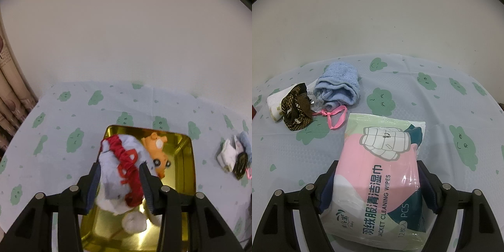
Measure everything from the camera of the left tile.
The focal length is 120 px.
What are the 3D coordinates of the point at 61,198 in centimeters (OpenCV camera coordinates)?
(-4.1, 4.6, 5.8)

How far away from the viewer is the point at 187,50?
0.833 feet

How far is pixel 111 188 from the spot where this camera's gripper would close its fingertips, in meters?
0.06

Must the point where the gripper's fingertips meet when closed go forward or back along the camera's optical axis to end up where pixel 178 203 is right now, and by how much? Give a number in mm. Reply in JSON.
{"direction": "back", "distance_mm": 71}

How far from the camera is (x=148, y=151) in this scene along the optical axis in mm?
210

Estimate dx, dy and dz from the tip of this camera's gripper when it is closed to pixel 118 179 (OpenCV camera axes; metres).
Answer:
(-0.004, 0.035, 0.031)

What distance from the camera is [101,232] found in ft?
0.47

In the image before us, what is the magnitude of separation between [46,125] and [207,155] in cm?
44.3

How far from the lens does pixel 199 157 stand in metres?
0.23

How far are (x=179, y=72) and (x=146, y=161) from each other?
0.30 metres

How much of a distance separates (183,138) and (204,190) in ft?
0.42

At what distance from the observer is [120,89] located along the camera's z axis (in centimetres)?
37.7

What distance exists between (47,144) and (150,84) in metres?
0.36

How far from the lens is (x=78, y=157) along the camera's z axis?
0.24m

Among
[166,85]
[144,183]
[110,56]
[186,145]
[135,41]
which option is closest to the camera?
[144,183]

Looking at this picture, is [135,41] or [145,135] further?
[135,41]

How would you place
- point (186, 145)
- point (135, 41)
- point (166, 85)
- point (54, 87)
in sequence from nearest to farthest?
point (186, 145)
point (135, 41)
point (166, 85)
point (54, 87)

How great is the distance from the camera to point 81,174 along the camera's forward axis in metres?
0.22

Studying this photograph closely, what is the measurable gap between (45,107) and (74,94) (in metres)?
0.11

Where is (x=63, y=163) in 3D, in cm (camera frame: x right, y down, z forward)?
(-13.9, 8.2, 22.7)

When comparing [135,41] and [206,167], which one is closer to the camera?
[206,167]

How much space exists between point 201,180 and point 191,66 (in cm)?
31.1

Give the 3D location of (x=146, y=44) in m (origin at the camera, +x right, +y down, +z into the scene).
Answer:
(0.062, -0.231, 0.274)

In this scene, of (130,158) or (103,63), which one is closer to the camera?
(130,158)

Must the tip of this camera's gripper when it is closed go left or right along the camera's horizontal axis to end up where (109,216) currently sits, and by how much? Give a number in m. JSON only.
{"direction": "left", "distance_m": 0.021}

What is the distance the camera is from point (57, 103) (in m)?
0.35

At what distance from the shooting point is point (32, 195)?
0.17m
